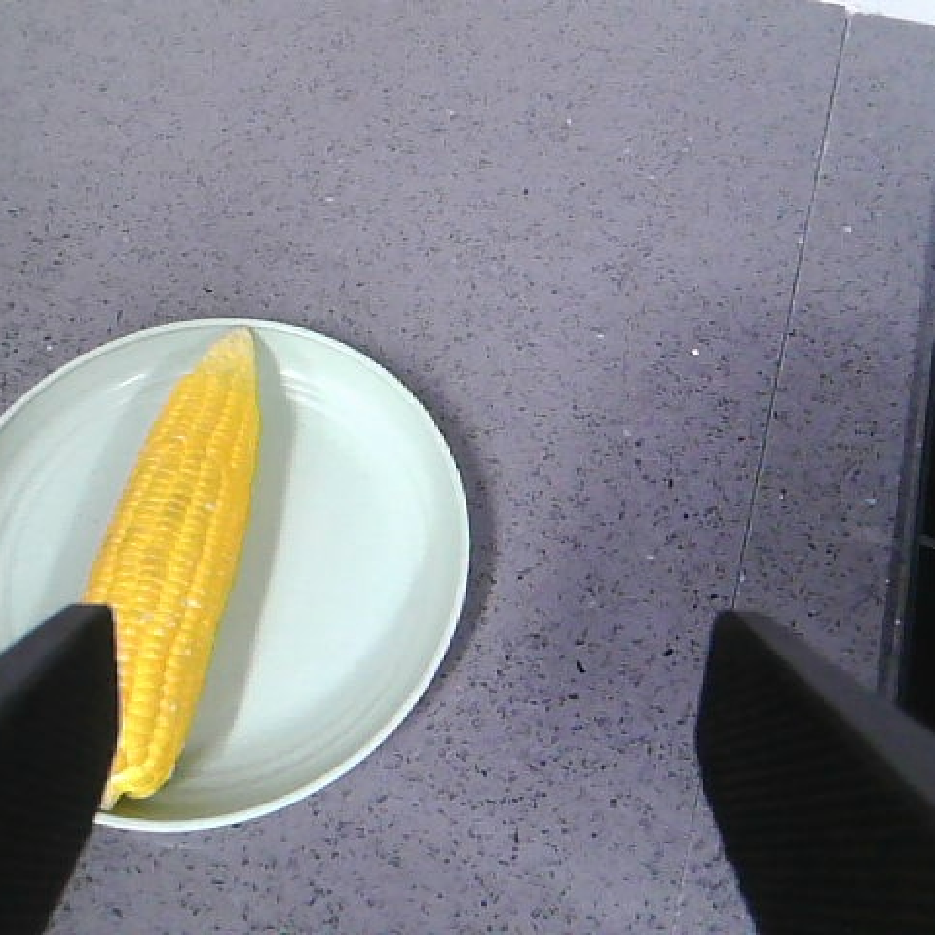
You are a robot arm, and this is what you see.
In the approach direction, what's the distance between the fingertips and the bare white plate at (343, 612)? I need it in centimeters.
Around 21.1 cm forward.
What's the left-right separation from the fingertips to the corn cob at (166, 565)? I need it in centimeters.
8.2 cm to the left, more or less.
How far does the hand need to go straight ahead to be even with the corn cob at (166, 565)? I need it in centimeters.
The corn cob at (166, 565) is 18.5 cm ahead.
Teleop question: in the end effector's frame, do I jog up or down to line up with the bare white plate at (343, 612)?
It's down in the gripper's frame.
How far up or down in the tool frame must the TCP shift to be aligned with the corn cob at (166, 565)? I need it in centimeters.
Go 8.6 cm down.
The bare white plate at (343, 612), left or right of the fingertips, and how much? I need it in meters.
Around 0.025 m to the left.
